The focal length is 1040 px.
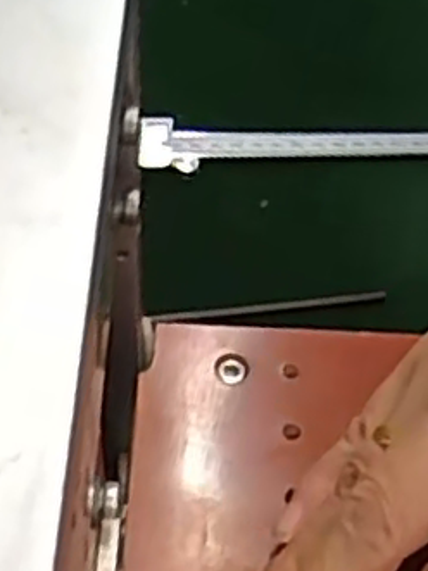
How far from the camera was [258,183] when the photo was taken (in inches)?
19.45

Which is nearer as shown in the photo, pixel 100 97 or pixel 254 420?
pixel 100 97

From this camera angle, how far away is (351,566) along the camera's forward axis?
22.4cm

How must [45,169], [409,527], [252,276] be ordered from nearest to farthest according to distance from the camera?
1. [45,169]
2. [409,527]
3. [252,276]

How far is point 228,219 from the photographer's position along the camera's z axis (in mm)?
474

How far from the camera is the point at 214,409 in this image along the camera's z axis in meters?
0.289

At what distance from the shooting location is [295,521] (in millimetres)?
254

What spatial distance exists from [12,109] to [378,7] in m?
0.467

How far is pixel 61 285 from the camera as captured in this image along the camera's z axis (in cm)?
14.5

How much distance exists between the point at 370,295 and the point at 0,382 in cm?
33.4

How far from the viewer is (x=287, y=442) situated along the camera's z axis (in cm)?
28.3

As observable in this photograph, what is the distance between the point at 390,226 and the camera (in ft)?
1.583

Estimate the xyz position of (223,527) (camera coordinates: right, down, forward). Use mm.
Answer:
(2, 62, 267)

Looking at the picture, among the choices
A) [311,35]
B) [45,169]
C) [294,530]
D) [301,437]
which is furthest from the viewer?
[311,35]

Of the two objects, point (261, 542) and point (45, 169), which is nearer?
point (45, 169)

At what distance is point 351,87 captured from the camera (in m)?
0.572

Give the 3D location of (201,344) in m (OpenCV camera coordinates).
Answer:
(-0.004, 0.017, 0.303)

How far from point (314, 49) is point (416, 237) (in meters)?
0.154

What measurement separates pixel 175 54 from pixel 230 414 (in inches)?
12.86

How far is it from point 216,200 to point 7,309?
1.131 feet

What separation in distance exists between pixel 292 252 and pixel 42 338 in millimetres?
333

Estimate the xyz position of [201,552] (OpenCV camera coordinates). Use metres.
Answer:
(-0.003, 0.068, 0.263)

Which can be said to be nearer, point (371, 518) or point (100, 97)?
point (100, 97)
